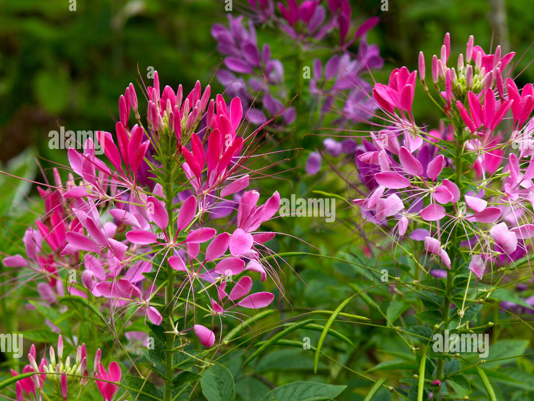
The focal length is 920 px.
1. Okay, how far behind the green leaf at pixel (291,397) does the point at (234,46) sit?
around 239 millimeters
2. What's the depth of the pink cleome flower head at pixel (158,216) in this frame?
around 611 millimeters
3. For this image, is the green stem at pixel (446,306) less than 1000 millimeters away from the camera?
yes
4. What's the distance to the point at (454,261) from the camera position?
around 681 millimeters
